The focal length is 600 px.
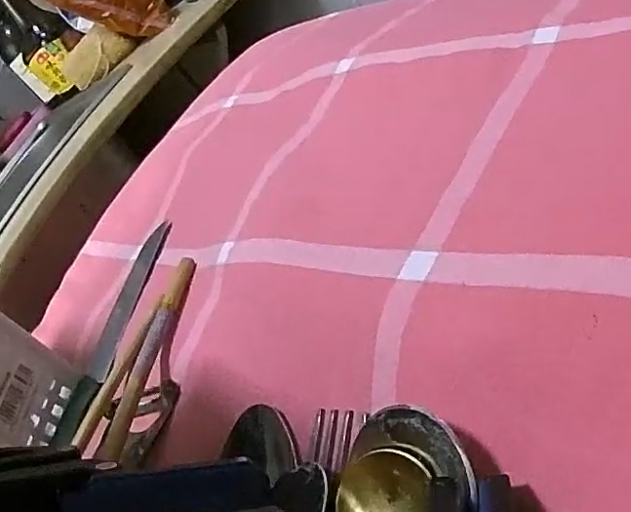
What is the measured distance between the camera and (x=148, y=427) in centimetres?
22.0

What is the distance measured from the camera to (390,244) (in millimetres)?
171

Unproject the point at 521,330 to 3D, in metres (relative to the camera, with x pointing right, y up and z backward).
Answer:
(0.044, -0.016, -0.124)

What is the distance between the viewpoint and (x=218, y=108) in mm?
362

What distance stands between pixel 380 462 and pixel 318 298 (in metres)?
0.063

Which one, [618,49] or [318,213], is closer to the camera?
[618,49]

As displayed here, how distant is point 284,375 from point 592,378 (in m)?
0.095

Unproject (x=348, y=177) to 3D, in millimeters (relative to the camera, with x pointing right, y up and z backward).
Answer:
(11, 27, -210)

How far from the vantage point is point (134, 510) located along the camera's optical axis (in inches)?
5.91

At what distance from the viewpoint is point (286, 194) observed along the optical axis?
0.759 feet

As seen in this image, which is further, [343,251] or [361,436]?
[343,251]

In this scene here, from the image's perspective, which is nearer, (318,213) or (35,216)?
(318,213)

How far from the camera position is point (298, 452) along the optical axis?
157mm

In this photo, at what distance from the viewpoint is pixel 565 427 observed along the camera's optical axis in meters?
0.104

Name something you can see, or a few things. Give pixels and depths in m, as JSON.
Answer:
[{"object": "wooden shelf", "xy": [199, 8], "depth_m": 0.721}]

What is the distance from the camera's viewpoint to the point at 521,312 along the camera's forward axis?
127mm

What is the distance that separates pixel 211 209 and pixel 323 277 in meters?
0.112

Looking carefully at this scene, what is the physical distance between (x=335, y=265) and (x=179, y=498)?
82 mm
